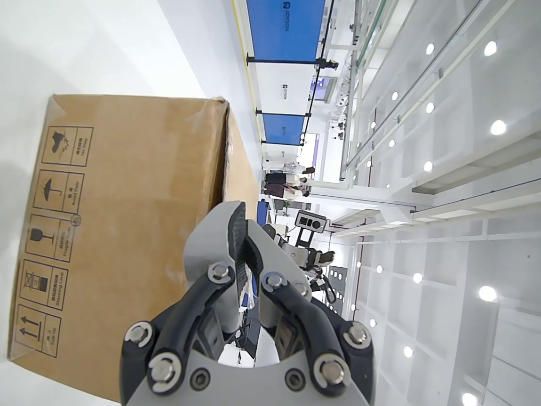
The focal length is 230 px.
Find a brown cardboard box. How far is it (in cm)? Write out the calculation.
Position in the image: (127, 173)
Edges: (109, 399), (160, 97)
Size in the image = √((160 − 109)² + (399 − 97)²) = 306 px
True size ≈ 23.0 cm
Depth = focal length × true size ÷ size in the image = 230 × 23.0 ÷ 306 = 17.3 cm
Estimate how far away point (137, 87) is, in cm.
29.4
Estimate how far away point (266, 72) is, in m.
3.568
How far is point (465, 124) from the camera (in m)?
3.895
